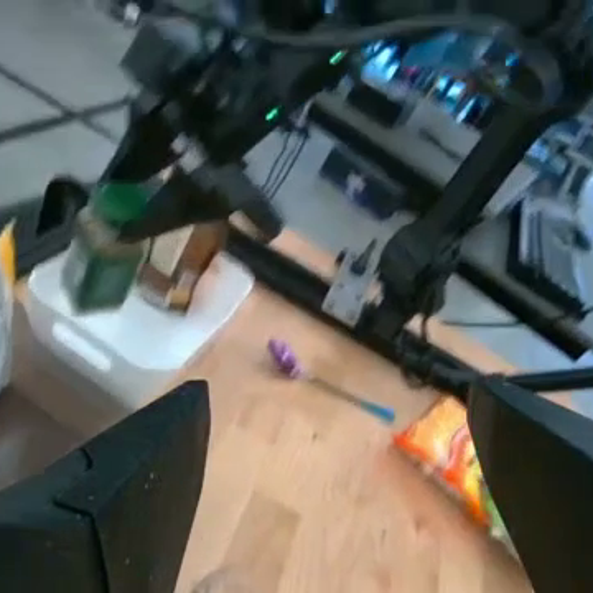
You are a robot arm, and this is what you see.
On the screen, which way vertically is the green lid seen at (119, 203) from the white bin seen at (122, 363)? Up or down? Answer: up
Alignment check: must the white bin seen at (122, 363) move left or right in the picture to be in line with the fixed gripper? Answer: right
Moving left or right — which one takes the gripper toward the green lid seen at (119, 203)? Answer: left
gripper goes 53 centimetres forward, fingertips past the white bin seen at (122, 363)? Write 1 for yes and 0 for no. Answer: 1
